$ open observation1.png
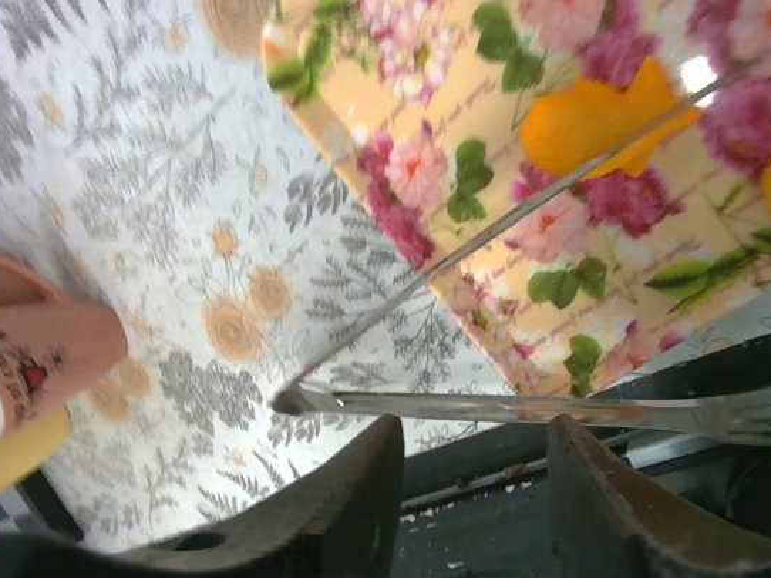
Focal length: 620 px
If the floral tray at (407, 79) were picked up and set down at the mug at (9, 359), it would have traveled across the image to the left.
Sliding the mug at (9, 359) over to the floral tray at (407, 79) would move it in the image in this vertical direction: up.
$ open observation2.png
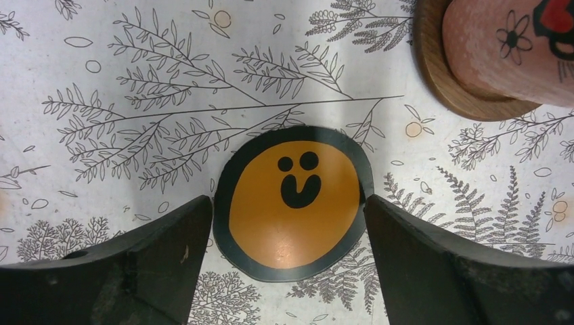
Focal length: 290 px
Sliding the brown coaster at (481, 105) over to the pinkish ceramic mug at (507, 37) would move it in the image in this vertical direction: up.
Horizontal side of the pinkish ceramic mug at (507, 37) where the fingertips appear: left
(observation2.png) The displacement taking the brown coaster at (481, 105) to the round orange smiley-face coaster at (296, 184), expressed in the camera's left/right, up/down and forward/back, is 92 millimeters left, 40 millimeters down and 6 millimeters forward.
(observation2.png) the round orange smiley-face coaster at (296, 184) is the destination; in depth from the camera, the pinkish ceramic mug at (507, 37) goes farther
